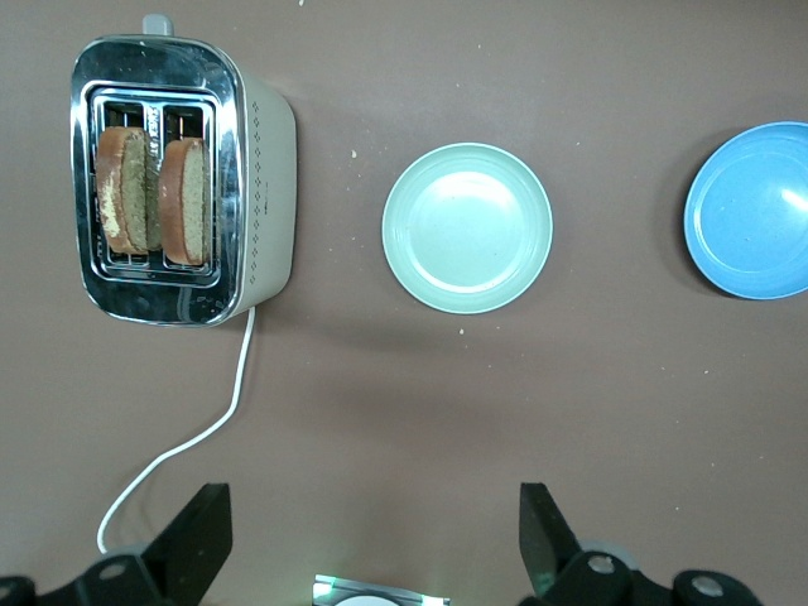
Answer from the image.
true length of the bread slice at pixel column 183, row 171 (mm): 101
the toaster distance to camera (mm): 404
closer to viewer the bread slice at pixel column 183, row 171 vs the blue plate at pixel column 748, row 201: bread slice
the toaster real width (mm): 217
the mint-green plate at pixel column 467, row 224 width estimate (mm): 198
